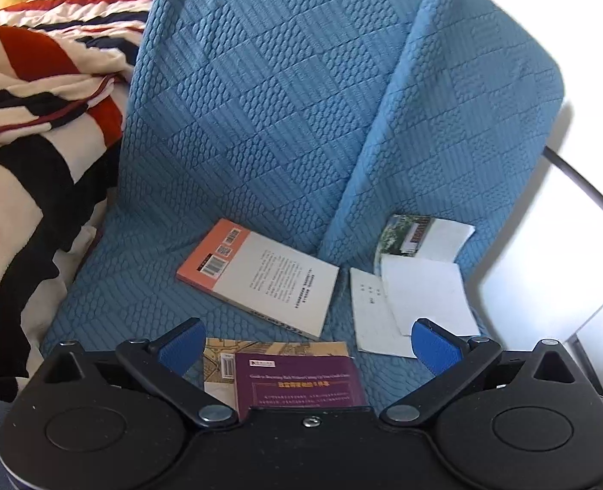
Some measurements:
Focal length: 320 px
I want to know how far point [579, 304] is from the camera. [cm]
45.5 cm
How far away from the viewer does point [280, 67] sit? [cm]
39.3 cm
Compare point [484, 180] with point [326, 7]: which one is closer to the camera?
point [326, 7]
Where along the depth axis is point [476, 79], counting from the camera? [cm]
39.4 cm
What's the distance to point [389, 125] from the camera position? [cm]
41.4 cm
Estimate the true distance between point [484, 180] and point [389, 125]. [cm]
22.9 cm
